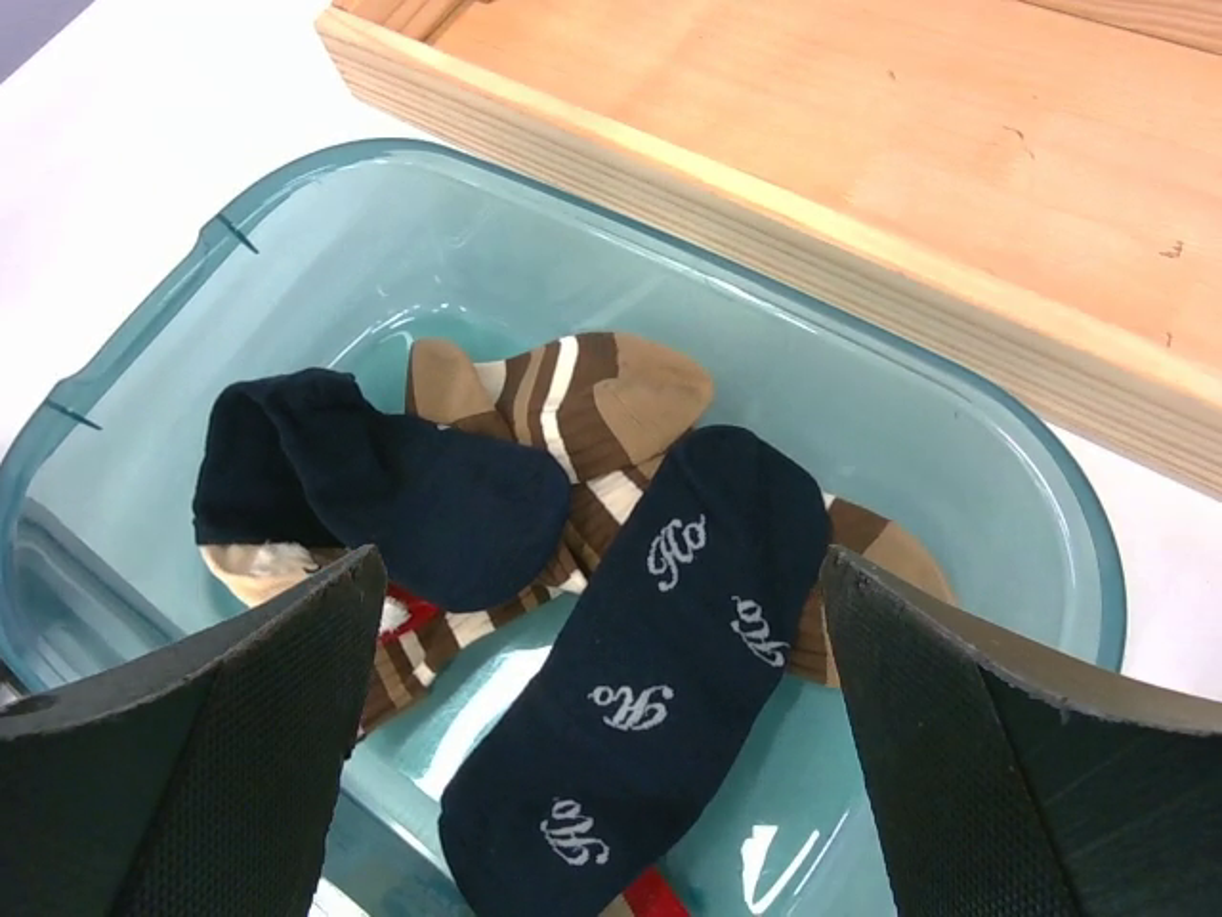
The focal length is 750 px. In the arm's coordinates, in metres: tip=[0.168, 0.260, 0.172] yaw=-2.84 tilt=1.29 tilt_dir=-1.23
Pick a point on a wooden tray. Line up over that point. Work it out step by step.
Wooden tray: at (986, 176)
Spot straight below the gripper: (660, 664)
Error right in the picture ≈ 0.165 m
Error up in the picture ≈ 0.226 m
Picture right, in the arm's axes = (cos(yaw), sin(yaw)) = (cos(-2.84), sin(-2.84)) = (-0.955, -0.297)
Picture up, in the arm's axes = (-sin(yaw), cos(yaw)) = (0.297, -0.955)
Move = error right × picture right + error up × picture up = 0.165 × (-0.955, -0.297) + 0.226 × (0.297, -0.955) = (-0.090, -0.265) m
New position = tip + move = (0.168, 0.260) + (-0.090, -0.265) = (0.078, -0.005) m
Distance to move = √((-0.090)² + (-0.265)²) = 0.280 m
Lined up before moving (within 0.02 m)? 0.280 ≥ 0.02, so no
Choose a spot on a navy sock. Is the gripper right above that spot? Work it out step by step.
Navy sock: at (604, 763)
Spot straight below the gripper: (660, 664)
Error right in the picture ≈ -0.021 m
Error up in the picture ≈ -0.032 m
Picture right, in the arm's axes = (cos(yaw), sin(yaw)) = (cos(-2.84), sin(-2.84)) = (-0.955, -0.297)
Picture up, in the arm's axes = (-sin(yaw), cos(yaw)) = (0.297, -0.955)
Move = error right × picture right + error up × picture up = -0.021 × (-0.955, -0.297) + (-0.032) × (0.297, -0.955) = (0.011, 0.037) m
New position = tip + move = (0.168, 0.260) + (0.011, 0.037) = (0.179, 0.297) m
Distance to move = √(0.011² + 0.037²) = 0.039 m
Lined up (within 0.02 m)? 0.039 ≥ 0.02, so no
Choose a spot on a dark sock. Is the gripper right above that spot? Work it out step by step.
Dark sock: at (464, 511)
Spot straight below the gripper: (660, 664)
Error right in the picture ≈ -0.072 m
Error up in the picture ≈ 0.058 m
Picture right, in the arm's axes = (cos(yaw), sin(yaw)) = (cos(-2.84), sin(-2.84)) = (-0.955, -0.297)
Picture up, in the arm's axes = (-sin(yaw), cos(yaw)) = (0.297, -0.955)
Move = error right × picture right + error up × picture up = -0.072 × (-0.955, -0.297) + 0.058 × (0.297, -0.955) = (0.086, -0.034) m
New position = tip + move = (0.168, 0.260) + (0.086, -0.034) = (0.254, 0.226) m
Distance to move = √(0.086² + (-0.034)²) = 0.092 m
Lined up (within 0.02 m)? 0.092 ≥ 0.02, so no
